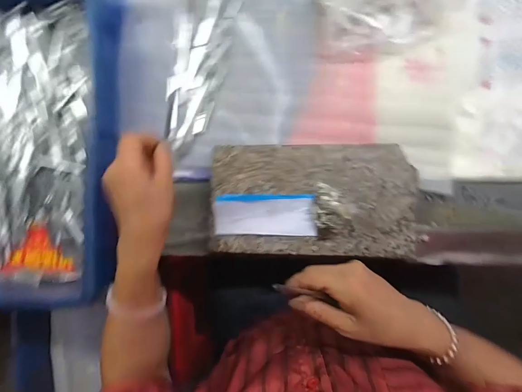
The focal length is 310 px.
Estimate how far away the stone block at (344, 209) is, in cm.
37.9
